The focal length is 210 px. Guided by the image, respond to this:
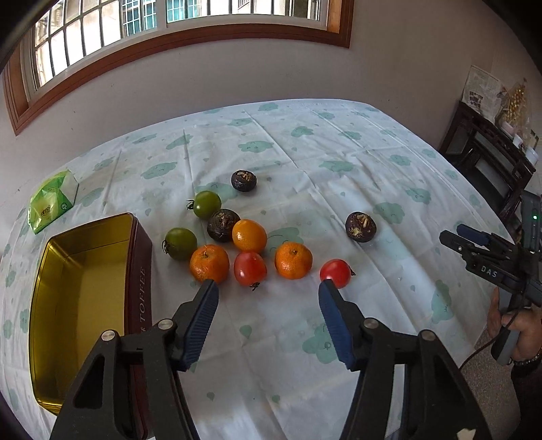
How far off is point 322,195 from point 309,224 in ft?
0.20

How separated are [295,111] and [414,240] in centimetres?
45.3

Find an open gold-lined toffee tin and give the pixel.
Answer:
(78, 298)

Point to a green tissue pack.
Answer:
(52,201)

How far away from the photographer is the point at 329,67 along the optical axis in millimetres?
698

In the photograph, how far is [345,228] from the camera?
257 millimetres

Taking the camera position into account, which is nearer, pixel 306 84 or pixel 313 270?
pixel 313 270

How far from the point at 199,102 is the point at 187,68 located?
0.498 ft

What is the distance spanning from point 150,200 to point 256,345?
0.26 m

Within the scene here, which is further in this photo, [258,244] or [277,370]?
[258,244]

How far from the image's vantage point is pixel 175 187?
301mm

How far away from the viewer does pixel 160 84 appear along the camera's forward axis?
54.2 centimetres

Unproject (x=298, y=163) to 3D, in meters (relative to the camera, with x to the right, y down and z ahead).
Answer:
(0.051, -0.115, 0.344)

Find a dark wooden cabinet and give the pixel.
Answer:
[488, 162]

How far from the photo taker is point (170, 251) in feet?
0.67

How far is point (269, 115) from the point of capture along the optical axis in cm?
48.1

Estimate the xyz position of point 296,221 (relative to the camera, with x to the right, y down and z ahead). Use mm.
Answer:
(34, -11, 263)

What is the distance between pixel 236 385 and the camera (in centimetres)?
14.5

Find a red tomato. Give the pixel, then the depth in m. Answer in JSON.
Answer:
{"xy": [335, 272], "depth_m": 0.193}

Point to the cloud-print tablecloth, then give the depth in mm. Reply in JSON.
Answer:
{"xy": [338, 152], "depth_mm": 377}

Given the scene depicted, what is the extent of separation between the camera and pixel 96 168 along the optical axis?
355 mm

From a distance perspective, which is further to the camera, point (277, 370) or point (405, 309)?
point (405, 309)
